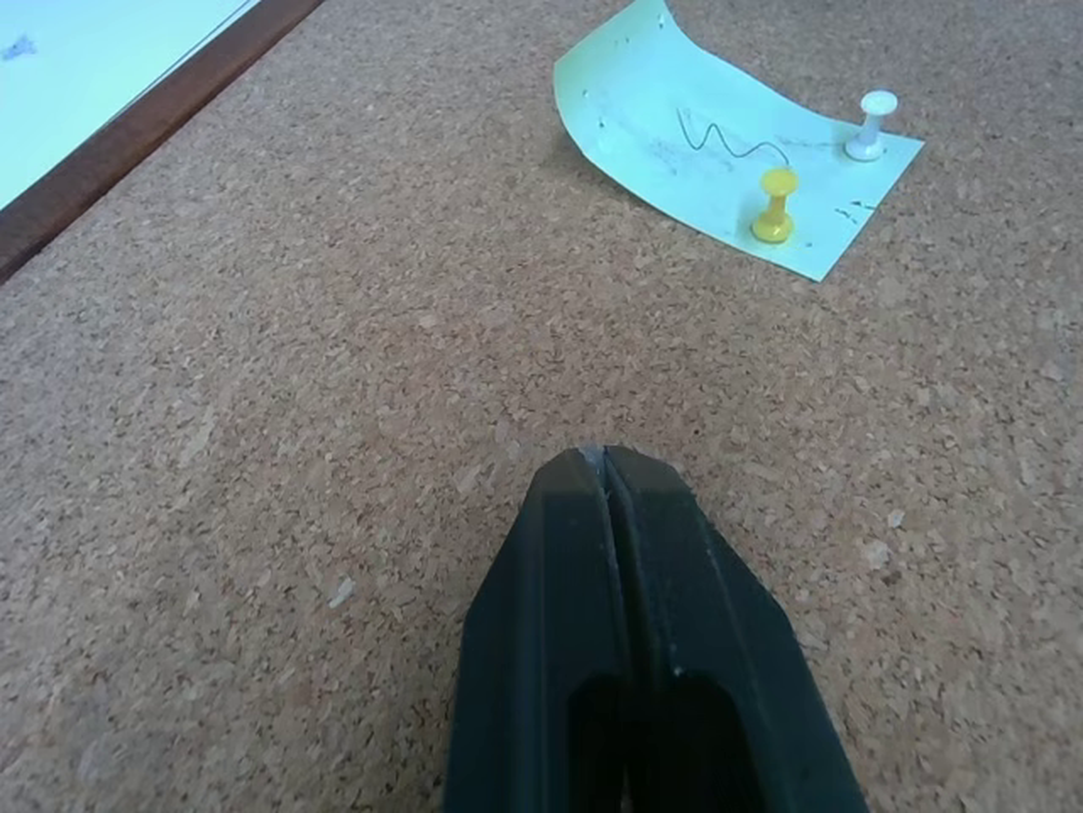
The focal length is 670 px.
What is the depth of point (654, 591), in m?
0.067
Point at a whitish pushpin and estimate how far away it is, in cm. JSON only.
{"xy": [867, 144], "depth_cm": 14.4}
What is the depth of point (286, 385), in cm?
12.2
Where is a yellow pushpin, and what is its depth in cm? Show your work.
Position in the image: (772, 227)
Endpoints: (770, 243), (778, 169)
Size in the image = sqrt((778 - 770)^2 + (243 - 169)^2) = 74 px
Actual size ≈ 1.4 cm
Distance from the camera = focal length * actual size / size in the image = 670 * 1.4 / 74 = 12.7 cm
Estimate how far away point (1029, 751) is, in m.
0.080
